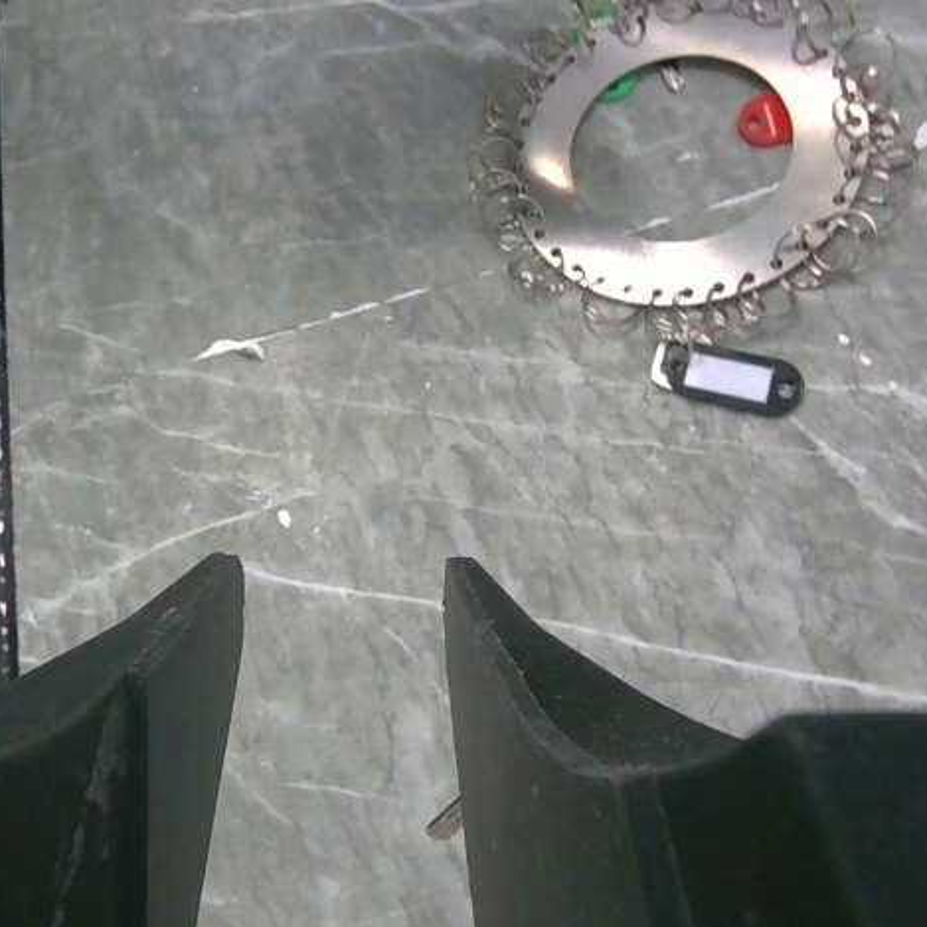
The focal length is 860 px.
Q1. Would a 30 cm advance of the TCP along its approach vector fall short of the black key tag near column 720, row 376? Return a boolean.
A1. false

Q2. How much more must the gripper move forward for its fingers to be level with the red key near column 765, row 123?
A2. That'd be 250 mm.

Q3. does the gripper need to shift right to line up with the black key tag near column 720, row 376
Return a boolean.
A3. true

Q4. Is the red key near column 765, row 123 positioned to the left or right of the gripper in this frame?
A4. Right, I think.

